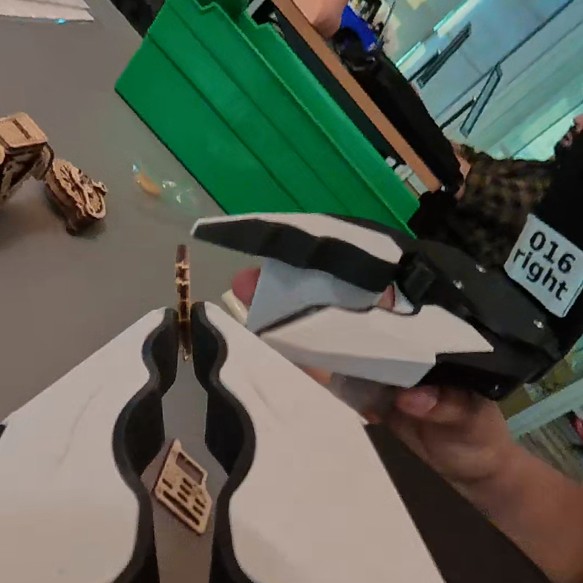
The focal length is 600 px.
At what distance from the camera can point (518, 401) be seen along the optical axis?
14.424ft

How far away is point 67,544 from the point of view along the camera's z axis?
0.224 feet

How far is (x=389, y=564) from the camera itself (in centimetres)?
7.2

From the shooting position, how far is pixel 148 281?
1.113 ft
